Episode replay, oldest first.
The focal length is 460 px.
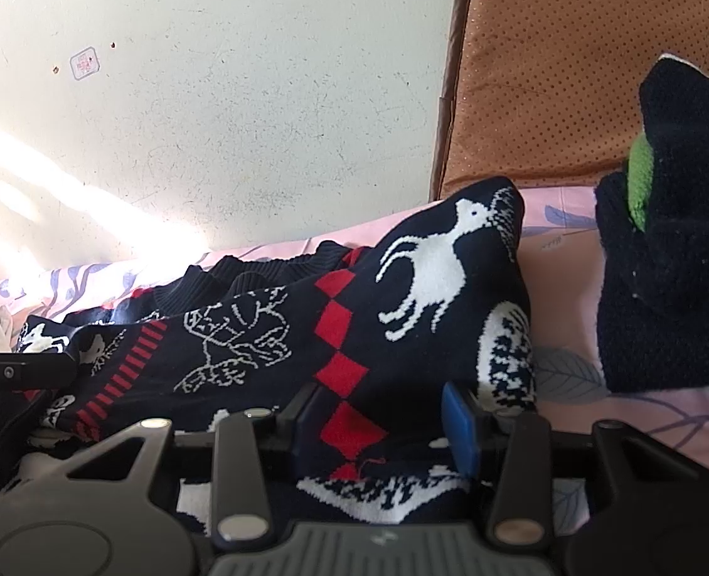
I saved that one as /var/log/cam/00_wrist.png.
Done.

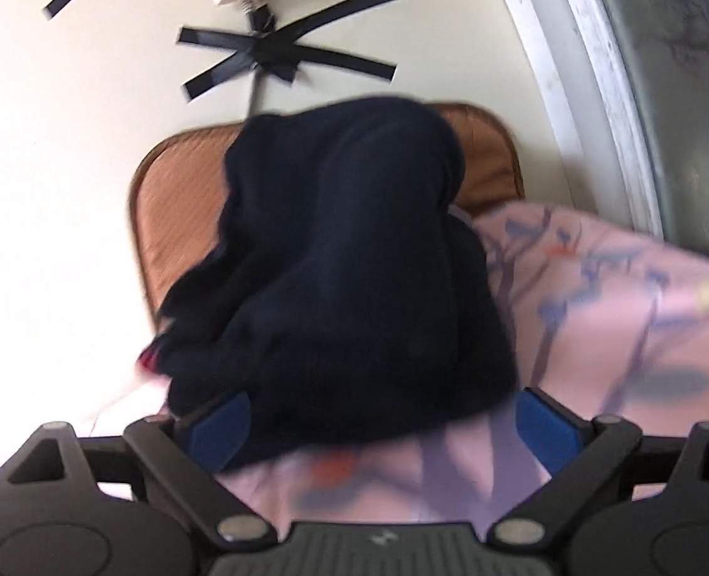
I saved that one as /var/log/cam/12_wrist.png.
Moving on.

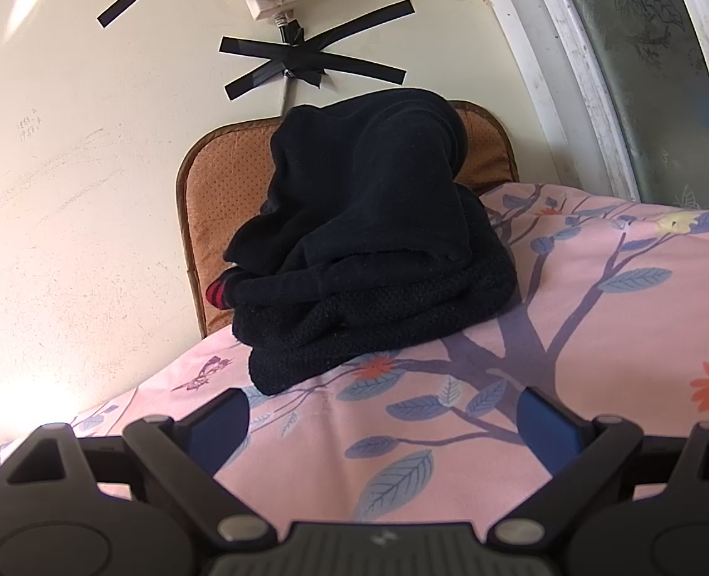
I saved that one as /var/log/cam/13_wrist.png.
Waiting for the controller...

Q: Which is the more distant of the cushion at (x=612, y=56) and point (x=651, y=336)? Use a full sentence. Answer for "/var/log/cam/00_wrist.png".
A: Of the two, the cushion at (x=612, y=56) and point (x=651, y=336), the farther is the cushion at (x=612, y=56).
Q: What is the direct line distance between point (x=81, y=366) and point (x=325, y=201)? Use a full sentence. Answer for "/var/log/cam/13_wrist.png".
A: The distance of point (x=81, y=366) from point (x=325, y=201) is about 0.381 m.
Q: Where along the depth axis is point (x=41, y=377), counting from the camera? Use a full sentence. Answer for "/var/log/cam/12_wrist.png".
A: From where the picture was taken, point (x=41, y=377) is about 0.431 m away.
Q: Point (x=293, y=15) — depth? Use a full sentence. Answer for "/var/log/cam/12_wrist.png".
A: The distance from the camera to point (x=293, y=15) is 0.383 m.
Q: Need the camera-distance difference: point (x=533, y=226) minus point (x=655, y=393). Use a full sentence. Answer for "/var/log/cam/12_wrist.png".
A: Along the optical axis, point (x=533, y=226) lies beyond point (x=655, y=393) by 0.193 m.
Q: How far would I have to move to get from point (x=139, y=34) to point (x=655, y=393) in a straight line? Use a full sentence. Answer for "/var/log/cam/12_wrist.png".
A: From point (x=139, y=34) to point (x=655, y=393) it is 0.476 m.
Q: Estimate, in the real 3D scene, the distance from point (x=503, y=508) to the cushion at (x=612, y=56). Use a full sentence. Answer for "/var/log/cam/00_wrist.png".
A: The distance of point (x=503, y=508) from the cushion at (x=612, y=56) is about 0.313 m.
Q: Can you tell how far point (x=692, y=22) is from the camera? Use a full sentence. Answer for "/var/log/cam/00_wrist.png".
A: The distance between the lens and point (x=692, y=22) is 0.224 m.
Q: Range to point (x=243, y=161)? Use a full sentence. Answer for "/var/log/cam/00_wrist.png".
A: The distance between the lens and point (x=243, y=161) is 0.371 m.
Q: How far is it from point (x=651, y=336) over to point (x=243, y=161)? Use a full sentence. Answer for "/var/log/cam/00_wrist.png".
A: A string stretched from point (x=651, y=336) to point (x=243, y=161) would measure 0.326 m.
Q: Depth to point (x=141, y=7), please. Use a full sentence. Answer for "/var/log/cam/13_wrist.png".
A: Point (x=141, y=7) sits 0.416 m from the camera.
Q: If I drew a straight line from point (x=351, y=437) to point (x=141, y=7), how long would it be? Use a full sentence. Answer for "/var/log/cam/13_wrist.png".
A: Point (x=351, y=437) and point (x=141, y=7) are 0.493 m apart.
